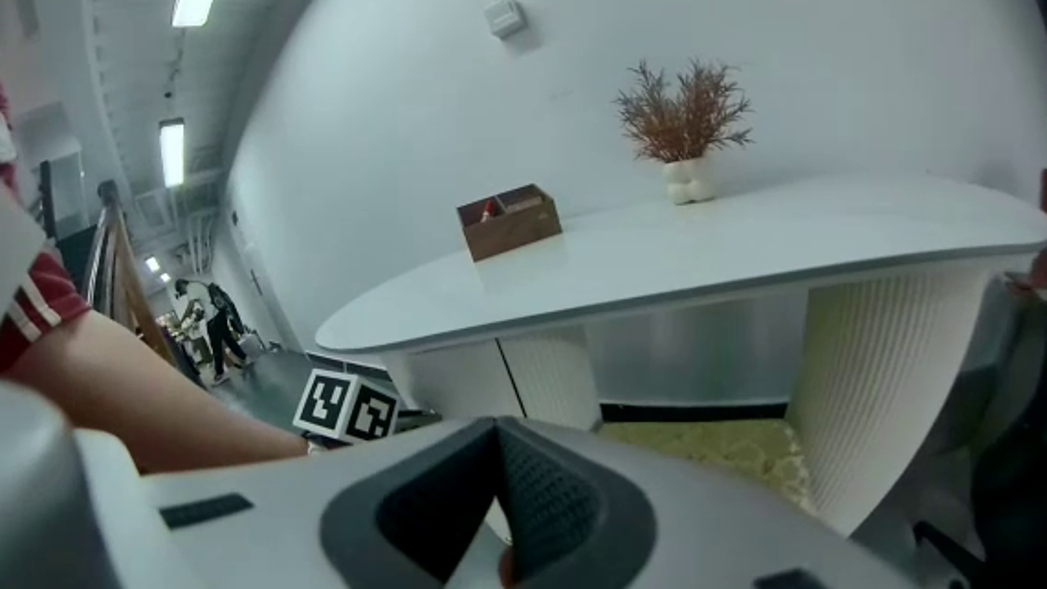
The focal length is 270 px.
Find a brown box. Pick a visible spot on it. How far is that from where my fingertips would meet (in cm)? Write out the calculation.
Where the fingertips would meet: at (478, 406), depth: about 10.7 cm
Brown box: at (506, 219), depth: about 53.9 cm
Ahead = object depth - fingertip depth = 53.9 - 10.7 = 43.2 cm
Right of the fingertips: about 2.9 cm
Down from the fingertips: about -16.8 cm
Total distance = sqrt(ahead^2 + right^2 + down^2) = sqrt(43.2^2 + 2.9^2 + (-16.8)^2) = 46.4 cm
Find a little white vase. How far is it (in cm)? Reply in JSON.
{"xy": [692, 188], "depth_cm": 44.1}
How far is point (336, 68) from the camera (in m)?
0.96
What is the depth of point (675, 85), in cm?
49.3
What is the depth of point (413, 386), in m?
0.41
